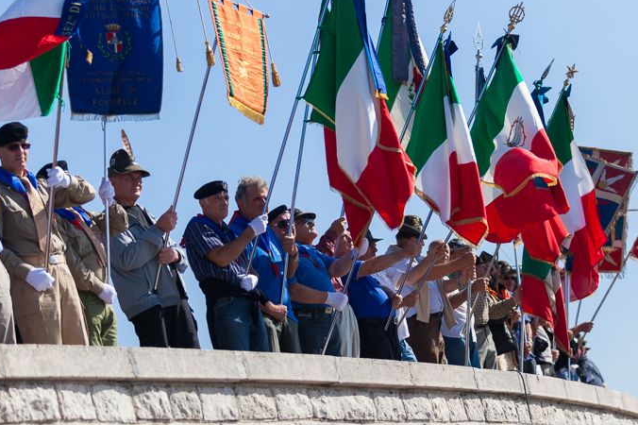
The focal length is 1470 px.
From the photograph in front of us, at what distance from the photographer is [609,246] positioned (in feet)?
66.1

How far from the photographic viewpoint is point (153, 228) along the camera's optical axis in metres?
11.1

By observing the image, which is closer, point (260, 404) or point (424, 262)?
point (260, 404)

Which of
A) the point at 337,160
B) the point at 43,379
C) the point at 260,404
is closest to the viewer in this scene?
the point at 43,379

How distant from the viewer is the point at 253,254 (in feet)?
38.8

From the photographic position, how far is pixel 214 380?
34.1ft

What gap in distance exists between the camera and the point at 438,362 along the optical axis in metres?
14.7

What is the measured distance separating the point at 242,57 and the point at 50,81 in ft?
8.02

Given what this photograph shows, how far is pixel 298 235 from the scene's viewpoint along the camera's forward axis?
43.3 ft

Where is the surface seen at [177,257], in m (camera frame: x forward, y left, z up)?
(11.01, 1.06, -0.34)

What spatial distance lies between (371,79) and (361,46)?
36 cm

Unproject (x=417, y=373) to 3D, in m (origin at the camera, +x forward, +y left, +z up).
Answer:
(13.14, -0.88, -1.44)

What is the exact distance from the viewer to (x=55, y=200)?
10.4 m

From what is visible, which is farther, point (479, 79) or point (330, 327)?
point (479, 79)

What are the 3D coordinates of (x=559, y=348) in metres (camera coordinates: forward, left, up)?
(20.10, -3.29, -1.87)

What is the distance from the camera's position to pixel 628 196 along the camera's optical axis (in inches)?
768

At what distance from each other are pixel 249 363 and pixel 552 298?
714cm

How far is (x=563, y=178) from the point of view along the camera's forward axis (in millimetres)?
17512

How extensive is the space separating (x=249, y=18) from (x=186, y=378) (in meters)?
3.62

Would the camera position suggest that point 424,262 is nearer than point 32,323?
No

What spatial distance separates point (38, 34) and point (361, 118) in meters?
3.74

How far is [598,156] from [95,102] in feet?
33.1

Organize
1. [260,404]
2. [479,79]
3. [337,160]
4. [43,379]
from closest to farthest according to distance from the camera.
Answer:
[43,379]
[260,404]
[337,160]
[479,79]
